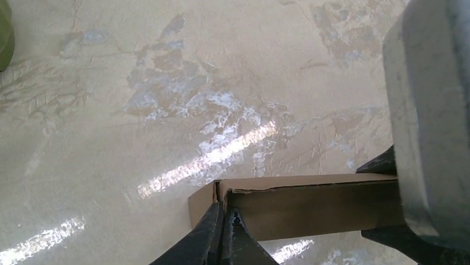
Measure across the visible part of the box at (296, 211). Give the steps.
Real size ≈ 3.1 cm
Opposite edges: (295, 177), (297, 236)
Size in the image = √((297 − 295)² + (236 − 177)²) = 59 px
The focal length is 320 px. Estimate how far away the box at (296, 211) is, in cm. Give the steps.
Distance from the camera = focal length × real size ÷ size in the image = 320 × 3.1 ÷ 59 = 16.8 cm
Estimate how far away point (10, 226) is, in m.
0.24
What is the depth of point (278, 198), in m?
0.15
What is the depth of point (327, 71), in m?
0.35
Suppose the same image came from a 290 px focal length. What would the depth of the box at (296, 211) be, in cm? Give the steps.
Distance from the camera = focal length × real size ÷ size in the image = 290 × 3.1 ÷ 59 = 15.2 cm
